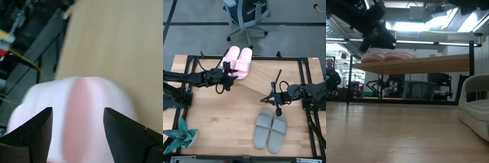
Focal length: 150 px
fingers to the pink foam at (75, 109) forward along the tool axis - 0.9 in.
